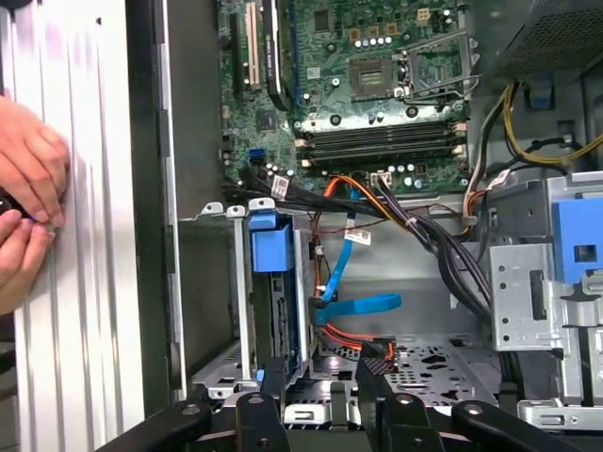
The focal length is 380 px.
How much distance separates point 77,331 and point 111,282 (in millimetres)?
75

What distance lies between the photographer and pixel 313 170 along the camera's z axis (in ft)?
1.251

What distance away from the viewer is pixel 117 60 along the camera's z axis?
17.52 inches

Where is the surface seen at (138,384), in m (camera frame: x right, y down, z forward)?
(-0.189, 0.179, 0.432)

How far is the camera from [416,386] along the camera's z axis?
27.4 centimetres

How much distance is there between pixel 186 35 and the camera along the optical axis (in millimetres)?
308

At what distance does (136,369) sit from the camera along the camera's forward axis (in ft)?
1.416

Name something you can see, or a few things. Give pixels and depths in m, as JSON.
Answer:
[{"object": "disk", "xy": [274, 299], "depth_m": 0.247}]

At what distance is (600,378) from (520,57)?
0.235 meters

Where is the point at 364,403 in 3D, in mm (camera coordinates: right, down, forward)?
(24, 63, 137)

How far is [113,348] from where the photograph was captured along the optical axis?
1.443ft

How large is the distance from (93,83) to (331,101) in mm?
295

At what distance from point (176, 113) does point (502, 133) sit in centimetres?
29.8

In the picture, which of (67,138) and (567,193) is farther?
(67,138)

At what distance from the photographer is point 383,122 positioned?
14.63 inches

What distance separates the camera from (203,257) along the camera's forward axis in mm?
337

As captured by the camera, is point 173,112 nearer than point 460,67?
Yes

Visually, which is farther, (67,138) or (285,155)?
(67,138)
